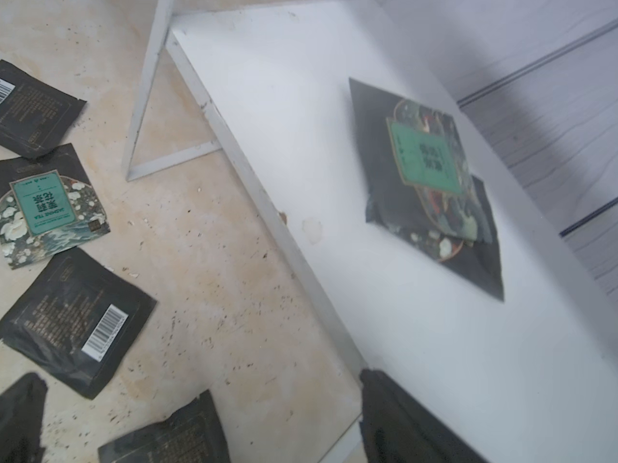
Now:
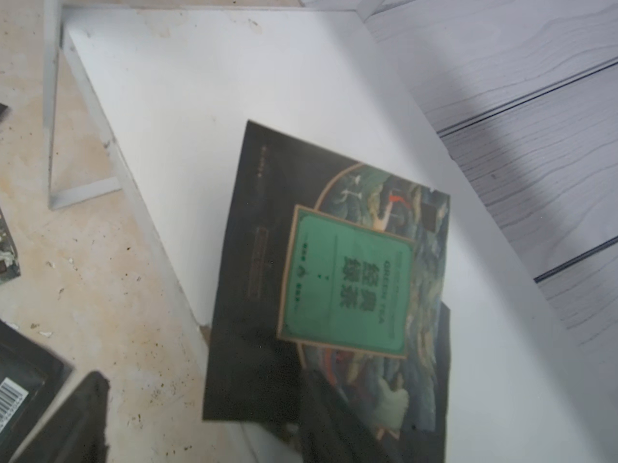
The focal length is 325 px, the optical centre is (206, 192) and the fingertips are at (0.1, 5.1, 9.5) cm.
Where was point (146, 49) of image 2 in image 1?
[220, 39]
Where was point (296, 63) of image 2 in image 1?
[327, 42]
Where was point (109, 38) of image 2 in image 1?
[198, 34]
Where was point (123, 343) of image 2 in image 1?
[192, 284]
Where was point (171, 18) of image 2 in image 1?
[234, 16]
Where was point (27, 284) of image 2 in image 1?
[116, 238]
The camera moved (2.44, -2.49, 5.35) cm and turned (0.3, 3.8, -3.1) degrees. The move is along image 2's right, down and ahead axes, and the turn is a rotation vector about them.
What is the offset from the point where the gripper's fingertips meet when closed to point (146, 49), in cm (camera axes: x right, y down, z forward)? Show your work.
Same point in image 1: (220, 39)
Lens distortion: small
Without the rotation = (220, 39) rotated by (-0.3, -3.8, 3.1) degrees = (207, 42)
Parallax in x = 207 - 146 = 61 px
Pixels from centre = 207 - 206 = 1 px
Depth = (focal length * move right - pixels from centre * move ahead) / parallax = (325 * 2.44 - 1 * 5.35) / 61 = (793 - 5.35) / 61 = 787.65 / 61 = 12.9 cm
Right of the camera: about -2.4 cm
Down from the camera: about -5.3 cm
Offset = (right, down, depth) - fingertips = (-2.4, -5.3, 12.9) - (0.1, 5.1, 9.5) = (-2.5, -10.4, 3.4) cm
Between the fingers? no
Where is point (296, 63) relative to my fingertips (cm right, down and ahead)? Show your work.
Same point in image 1: (327, 42)
Lens distortion: small
Without the rotation = (327, 42) rotated by (-0.3, -3.8, 3.1) degrees = (310, 53)
Parallax in x = 310 - 296 = 14 px
Pixels from centre = 310 - 206 = 104 px
Depth = (focal length * move right - pixels from centre * move ahead) / parallax = (325 * 2.44 - 104 * 5.35) / 14 = (793 - 556.4) / 14 = 236.6 / 14 = 16.9 cm
Right of the camera: about 4.7 cm
Down from the camera: about -6.3 cm
Offset = (right, down, depth) - fingertips = (4.7, -6.3, 16.9) - (0.1, 5.1, 9.5) = (4.6, -11.4, 7.4) cm
Between the fingers? no
